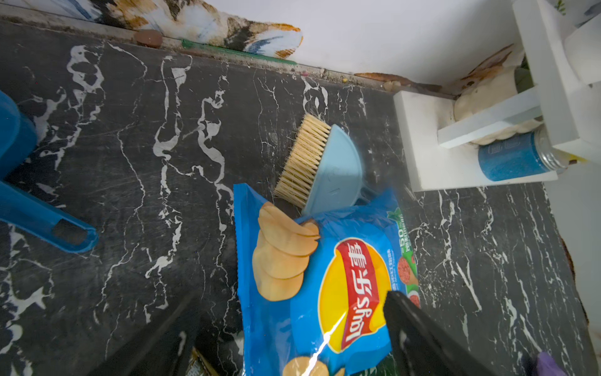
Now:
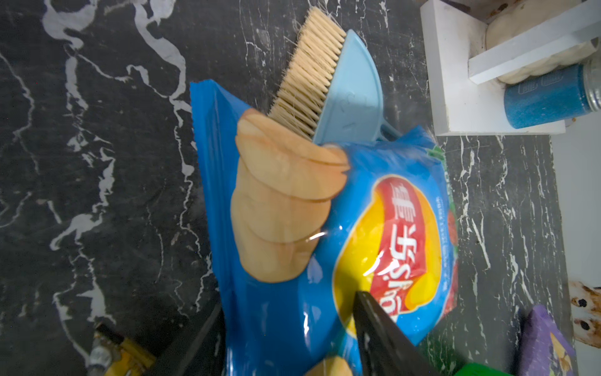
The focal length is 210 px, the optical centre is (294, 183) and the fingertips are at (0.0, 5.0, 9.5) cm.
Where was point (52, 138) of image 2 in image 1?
[151, 212]
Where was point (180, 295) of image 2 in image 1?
[213, 313]
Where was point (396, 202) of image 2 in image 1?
[351, 255]
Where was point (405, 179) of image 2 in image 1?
[360, 239]
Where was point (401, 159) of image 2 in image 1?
[361, 224]
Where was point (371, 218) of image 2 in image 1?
[335, 265]
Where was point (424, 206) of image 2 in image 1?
[374, 257]
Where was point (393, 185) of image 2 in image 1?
[350, 244]
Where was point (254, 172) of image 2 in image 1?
[268, 239]
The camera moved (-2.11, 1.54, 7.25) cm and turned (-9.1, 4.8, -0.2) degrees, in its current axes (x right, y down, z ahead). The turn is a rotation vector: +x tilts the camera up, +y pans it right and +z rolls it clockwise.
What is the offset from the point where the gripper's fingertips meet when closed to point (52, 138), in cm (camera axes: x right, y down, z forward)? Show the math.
In image 1: (151, 212)
Lens distortion: small
Corrected for the turn = (151, 212) rotated by (9.1, -4.8, 0.2) degrees = (125, 179)
Shift in x = 125 − 52 = 73 px
Pixels from centre = 125 − 294 = -169 px
Depth = (focal length × move right − pixels from centre × move ahead) / shift = (210 × (-2.11) − (-169) × 7.25) / 73 = (-443.1 − (-1225.25)) / 73 = 782.15 / 73 = 10.7 cm
Right of the camera = (x − centre x) × depth / focal length = (52 − 294) × 10.7 / 210 = -12.3 cm
Down from the camera = (y − centre y) × depth / focal length = (138 − 183) × 10.7 / 210 = -2.3 cm
Offset = (right, down, depth) − fingertips = (-12.3, -2.3, 10.7) − (0.0, 5.0, 9.5) = (-12.3, -7.3, 1.2) cm
Between the fingers? no
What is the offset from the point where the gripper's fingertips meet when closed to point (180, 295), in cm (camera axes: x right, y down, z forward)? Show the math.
In image 1: (213, 313)
Lens distortion: small, but non-square pixels can throw off triangulation
Depth by eye ≈ 12.6 cm
Right of the camera ≈ -6.8 cm
Down from the camera ≈ 6.3 cm
Offset = (right, down, depth) − fingertips = (-6.8, 6.3, 12.6) − (0.0, 5.0, 9.5) = (-6.8, 1.3, 3.1) cm
Between the fingers? no
